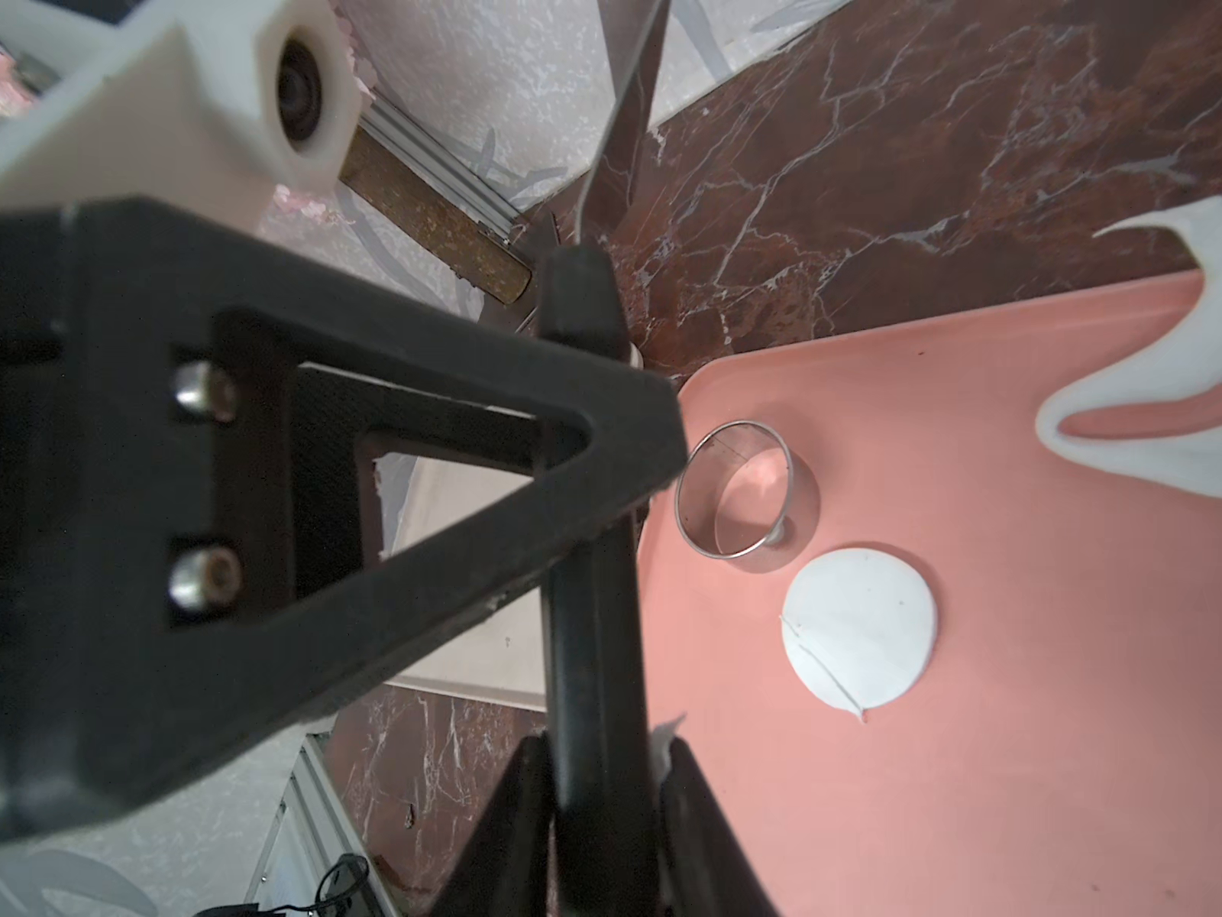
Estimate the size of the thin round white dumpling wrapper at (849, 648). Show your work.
True size ≈ 6.7 cm
Endpoints: (831, 705), (882, 552)
Size in the image = √((882 − 831)² + (705 − 552)²) = 161 px
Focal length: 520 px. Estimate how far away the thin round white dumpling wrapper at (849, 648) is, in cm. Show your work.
Depth = focal length × true size / size in the image = 520 × 6.7 / 161 = 21.6 cm
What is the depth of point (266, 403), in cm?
7.1
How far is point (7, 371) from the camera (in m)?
0.058
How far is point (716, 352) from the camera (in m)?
0.362
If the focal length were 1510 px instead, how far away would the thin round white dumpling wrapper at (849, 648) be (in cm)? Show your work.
Depth = focal length × true size / size in the image = 1510 × 6.7 / 161 = 62.8 cm
